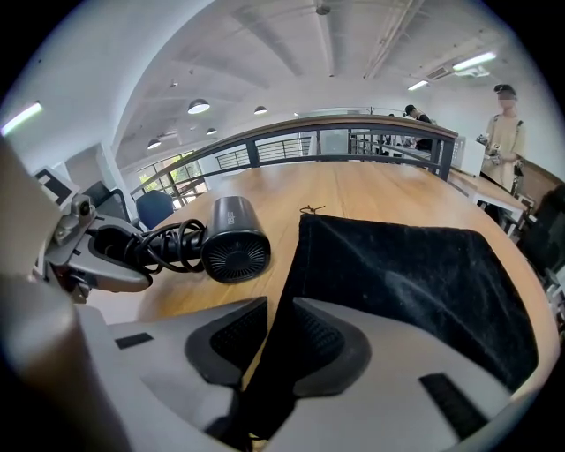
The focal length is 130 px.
From the camera's viewpoint, the closer of the spot at pixel (265, 301) and the spot at pixel (287, 234) is the spot at pixel (265, 301).
From the lens, the spot at pixel (294, 258) is about 16.0 centimetres away.
Relative to the camera, the spot at pixel (287, 115) sits at a depth of 464.4 centimetres.
As far as I can tell, the spot at pixel (385, 161) is 60.2 centimetres from the camera.
